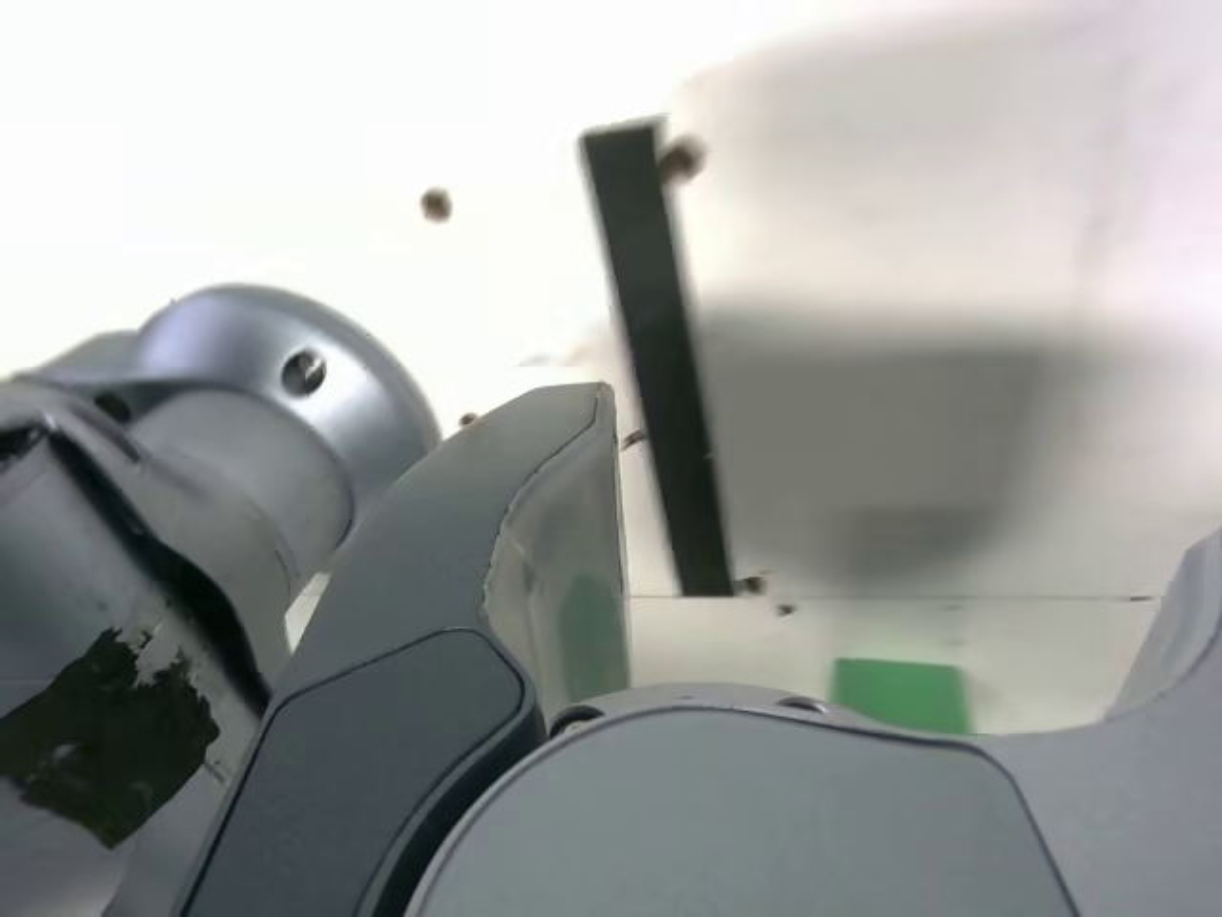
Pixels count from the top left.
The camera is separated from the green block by 24.0 centimeters.
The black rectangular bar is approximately 1.7 centimeters in width.
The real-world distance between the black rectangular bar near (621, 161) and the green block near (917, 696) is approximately 18.7 centimeters.
